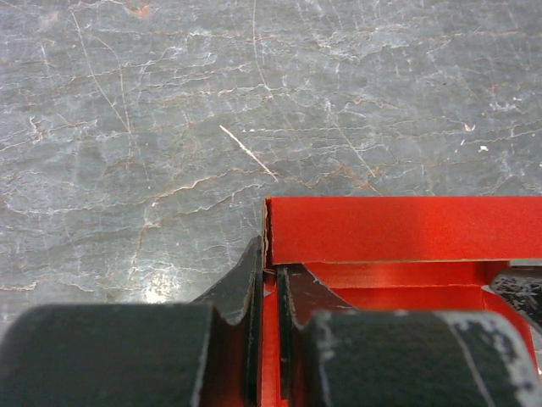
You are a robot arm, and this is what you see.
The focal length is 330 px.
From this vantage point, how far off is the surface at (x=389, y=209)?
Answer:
11.0 cm.
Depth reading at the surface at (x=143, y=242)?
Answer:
25.5 cm.
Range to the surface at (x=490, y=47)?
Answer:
35.6 cm.
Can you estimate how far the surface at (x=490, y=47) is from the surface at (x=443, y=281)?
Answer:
31.1 cm.
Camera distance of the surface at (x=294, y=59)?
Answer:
31.4 cm.
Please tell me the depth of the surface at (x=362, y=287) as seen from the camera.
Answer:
17.7 cm.
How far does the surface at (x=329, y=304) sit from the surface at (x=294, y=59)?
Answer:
28.4 cm.
